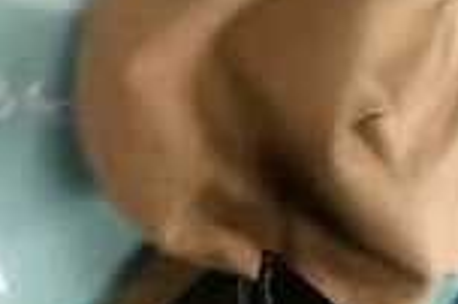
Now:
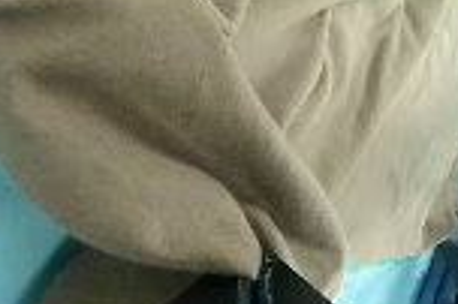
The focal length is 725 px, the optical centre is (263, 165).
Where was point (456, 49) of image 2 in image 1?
out of view
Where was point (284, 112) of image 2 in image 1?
[396, 102]
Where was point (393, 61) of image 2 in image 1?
out of view
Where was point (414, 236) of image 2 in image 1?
out of view
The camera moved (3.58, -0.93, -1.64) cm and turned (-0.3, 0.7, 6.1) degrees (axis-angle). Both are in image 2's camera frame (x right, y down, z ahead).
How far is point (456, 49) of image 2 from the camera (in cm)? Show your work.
Match in image 1: out of view, so can't triangulate
Depth by eye ≈ 51.9 cm
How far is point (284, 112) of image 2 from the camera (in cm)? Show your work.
Match in image 1: (396, 102)
Lens distortion: small
With the camera's turn undone = (396, 102) rotated by (0.3, -0.7, -6.1) degrees = (379, 85)
Disparity in x = 379 − 284 = 95 px
Pixels from centre = 379 − 263 = 116 px
Depth = (focal length × move right − pixels from centre × move ahead) / disparity = (725 × 3.58 − 116 × (-1.64)) / 95 = (2595.5 − (-190.24)) / 95 = 2785.74 / 95 = 29.3 cm
